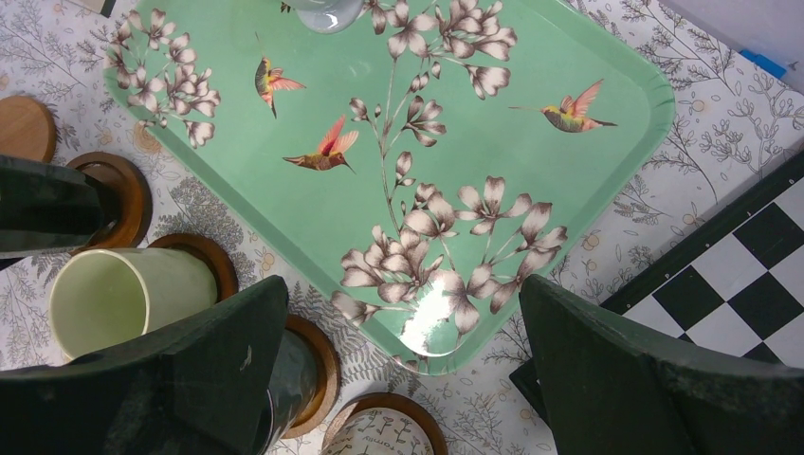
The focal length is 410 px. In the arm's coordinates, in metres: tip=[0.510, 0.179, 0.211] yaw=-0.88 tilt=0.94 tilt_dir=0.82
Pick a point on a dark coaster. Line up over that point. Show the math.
Dark coaster: pixel (101, 165)
Going straight down, the gripper lands at: (446, 265)
Offset right in the picture ≈ -0.338 m
Offset up in the picture ≈ 0.098 m
Picture right, in the arm's axes = (cos(yaw), sin(yaw)) = (cos(-0.88), sin(-0.88)) = (0.637, -0.771)
Picture up, in the arm's axes = (-sin(yaw), cos(yaw)) = (0.771, 0.637)
Move = offset right × picture right + offset up × picture up = -0.338 × (0.637, -0.771) + 0.098 × (0.771, 0.637) = (-0.140, 0.323) m
Target = tip + move = (0.510, 0.179) + (-0.140, 0.323) = (0.370, 0.502) m
Length of the move = √((-0.140)² + 0.323²) = 0.352 m
Lined up to begin with (within 0.02 m)? 0.352 ≥ 0.02, so no
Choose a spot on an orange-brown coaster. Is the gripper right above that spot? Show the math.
Orange-brown coaster: pixel (193, 244)
Going straight down, the gripper lands at: (446, 265)
Offset right in the picture ≈ -0.236 m
Offset up in the picture ≈ 0.020 m
Picture right, in the arm's axes = (cos(yaw), sin(yaw)) = (cos(-0.88), sin(-0.88)) = (0.637, -0.771)
Picture up, in the arm's axes = (-sin(yaw), cos(yaw)) = (0.771, 0.637)
Move = offset right × picture right + offset up × picture up = -0.236 × (0.637, -0.771) + 0.020 × (0.771, 0.637) = (-0.135, 0.195) m
Target = tip + move = (0.510, 0.179) + (-0.135, 0.195) = (0.375, 0.374) m
Length of the move = √((-0.135)² + 0.195²) = 0.237 m
Lined up (within 0.02 m)? 0.237 ≥ 0.02, so no
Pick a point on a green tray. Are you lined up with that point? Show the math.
Green tray: pixel (417, 234)
Going straight down, the gripper lands at: (446, 265)
Offset right in the picture ≈ -0.024 m
Offset up in the picture ≈ 0.026 m
Picture right, in the arm's axes = (cos(yaw), sin(yaw)) = (cos(-0.88), sin(-0.88)) = (0.637, -0.771)
Picture up, in the arm's axes = (-sin(yaw), cos(yaw)) = (0.771, 0.637)
Move = offset right × picture right + offset up × picture up = -0.024 × (0.637, -0.771) + 0.026 × (0.771, 0.637) = (0.005, 0.035) m
Target = tip + move = (0.510, 0.179) + (0.005, 0.035) = (0.515, 0.214) m
Length of the move = √(0.005² + 0.035²) = 0.035 m
Lined up (within 0.02 m)? 0.035 ≥ 0.02, so no
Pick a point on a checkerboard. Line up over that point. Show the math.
Checkerboard: pixel (724, 300)
Going straight down, the gripper lands at: (446, 265)
Offset right in the picture ≈ 0.203 m
Offset up in the picture ≈ -0.025 m
Picture right, in the arm's axes = (cos(yaw), sin(yaw)) = (cos(-0.88), sin(-0.88)) = (0.637, -0.771)
Picture up, in the arm's axes = (-sin(yaw), cos(yaw)) = (0.771, 0.637)
Move = offset right × picture right + offset up × picture up = 0.203 × (0.637, -0.771) + (-0.025) × (0.771, 0.637) = (0.110, -0.172) m
Target = tip + move = (0.510, 0.179) + (0.110, -0.172) = (0.620, 0.007) m
Length of the move = √(0.110² + (-0.172)²) = 0.204 m
Lined up to begin with (within 0.02 m)? 0.204 ≥ 0.02, so no
